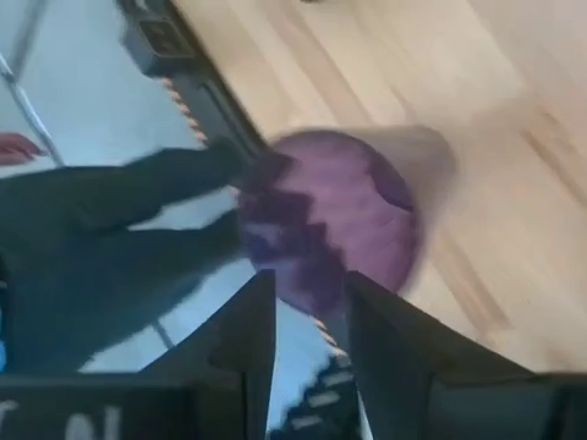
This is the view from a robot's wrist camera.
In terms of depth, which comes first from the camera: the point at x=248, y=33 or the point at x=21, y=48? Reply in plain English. Comparing how far the point at x=248, y=33 and the point at x=21, y=48 are from the camera, the nearer is the point at x=248, y=33.
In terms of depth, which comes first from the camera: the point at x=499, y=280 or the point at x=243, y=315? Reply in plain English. Comparing how far the point at x=499, y=280 and the point at x=243, y=315 are from the camera, the nearer is the point at x=243, y=315.
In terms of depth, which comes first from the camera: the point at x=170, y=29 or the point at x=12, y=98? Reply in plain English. Comparing how far the point at x=170, y=29 and the point at x=12, y=98 are from the camera, the nearer is the point at x=170, y=29.
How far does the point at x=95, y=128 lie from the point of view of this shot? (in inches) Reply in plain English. From the viewpoint of this photo, the point at x=95, y=128 is 67.6 inches away.
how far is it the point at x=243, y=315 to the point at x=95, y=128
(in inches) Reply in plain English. In the real scene, the point at x=243, y=315 and the point at x=95, y=128 are separated by 74.9 inches, point to point.
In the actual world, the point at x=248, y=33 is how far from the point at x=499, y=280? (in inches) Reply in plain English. Straight-line distance, the point at x=248, y=33 to the point at x=499, y=280: 11.1 inches.
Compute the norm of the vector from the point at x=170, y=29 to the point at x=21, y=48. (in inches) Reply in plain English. The distance separating the point at x=170, y=29 and the point at x=21, y=48 is roughly 79.3 inches.
